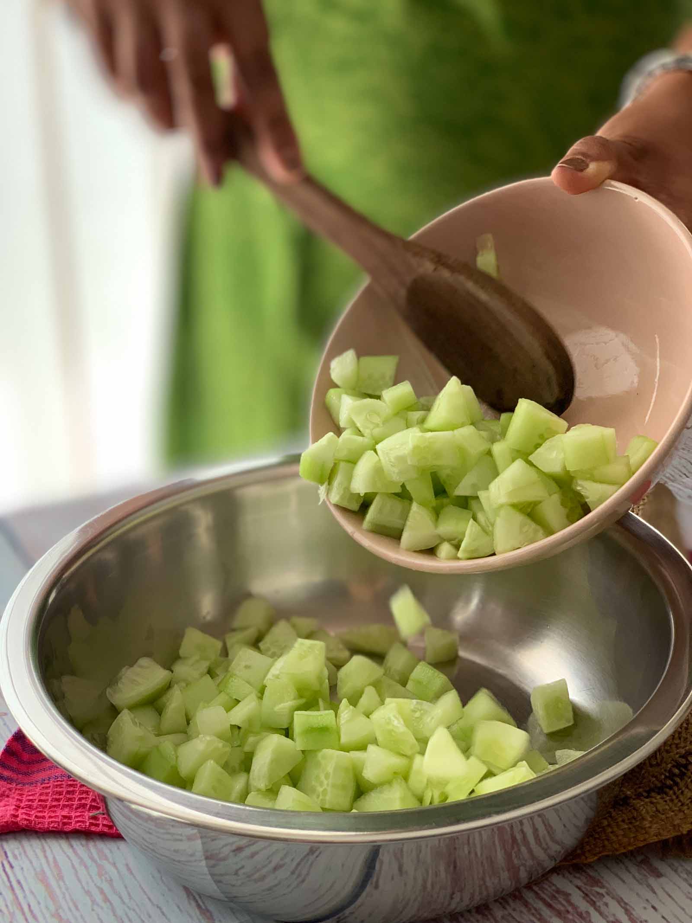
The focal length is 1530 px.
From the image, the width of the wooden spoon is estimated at 5.0 cm.
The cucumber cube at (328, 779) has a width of 2.1 cm.
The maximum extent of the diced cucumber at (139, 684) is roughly 2.7 cm.
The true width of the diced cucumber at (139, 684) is 1.7 cm.
